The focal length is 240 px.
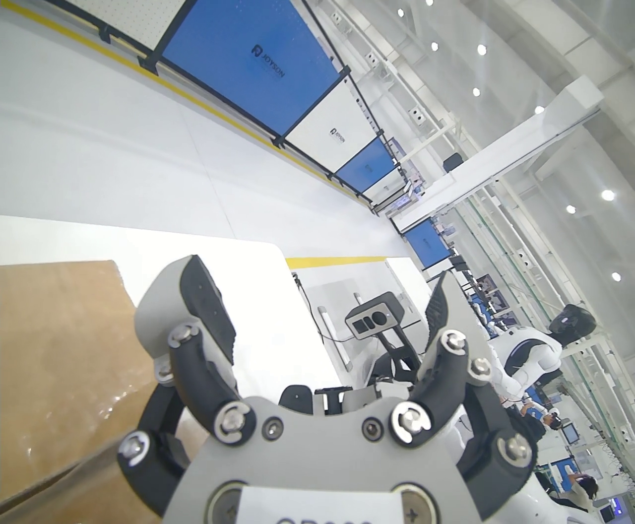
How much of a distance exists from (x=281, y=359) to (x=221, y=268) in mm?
216

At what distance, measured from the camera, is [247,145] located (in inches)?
87.96

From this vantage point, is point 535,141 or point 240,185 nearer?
point 240,185

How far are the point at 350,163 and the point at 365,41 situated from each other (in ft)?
10.840

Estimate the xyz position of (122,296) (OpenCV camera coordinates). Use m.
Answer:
(-0.143, 0.025, 0.162)

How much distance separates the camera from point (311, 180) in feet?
10.590

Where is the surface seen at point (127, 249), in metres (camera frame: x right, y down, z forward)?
(-0.291, -0.018, 0.338)

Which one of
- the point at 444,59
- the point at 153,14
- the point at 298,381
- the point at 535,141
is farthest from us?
the point at 444,59

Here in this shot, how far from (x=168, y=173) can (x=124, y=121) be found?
0.355 metres

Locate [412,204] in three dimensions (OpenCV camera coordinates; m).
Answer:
(2.196, -1.424, 5.897)

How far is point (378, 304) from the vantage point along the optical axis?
0.271 metres

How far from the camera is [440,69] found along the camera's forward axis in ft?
17.523

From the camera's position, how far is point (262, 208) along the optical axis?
1.924 metres

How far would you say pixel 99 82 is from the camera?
1.204 meters

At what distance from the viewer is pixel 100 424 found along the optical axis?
12.2cm

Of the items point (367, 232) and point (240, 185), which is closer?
point (240, 185)

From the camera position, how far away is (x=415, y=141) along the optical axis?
570.7 cm

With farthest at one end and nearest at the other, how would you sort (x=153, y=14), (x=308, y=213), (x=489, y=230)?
1. (x=489, y=230)
2. (x=308, y=213)
3. (x=153, y=14)

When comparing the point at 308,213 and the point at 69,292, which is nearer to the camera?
the point at 69,292

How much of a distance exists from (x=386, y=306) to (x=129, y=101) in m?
1.909

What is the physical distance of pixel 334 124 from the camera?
9.743 ft

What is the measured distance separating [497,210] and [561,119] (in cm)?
272.8

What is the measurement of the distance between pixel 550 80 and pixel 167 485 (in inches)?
257.49
